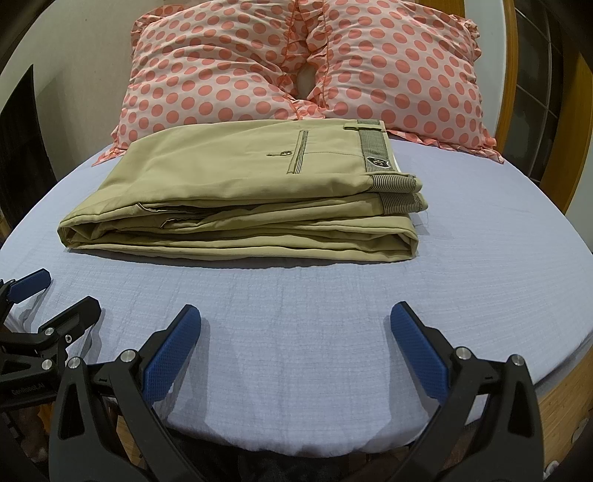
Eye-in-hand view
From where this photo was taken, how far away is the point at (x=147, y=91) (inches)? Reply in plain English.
Relative to the camera, the point at (x=147, y=91) sits at a depth of 13in.

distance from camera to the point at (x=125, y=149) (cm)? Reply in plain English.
The estimated depth of the point at (x=125, y=149) from the camera is 38cm.

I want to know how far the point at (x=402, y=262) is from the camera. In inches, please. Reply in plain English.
In this image, the depth of the point at (x=402, y=262) is roughly 6in.

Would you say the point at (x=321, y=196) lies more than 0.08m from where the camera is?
Yes

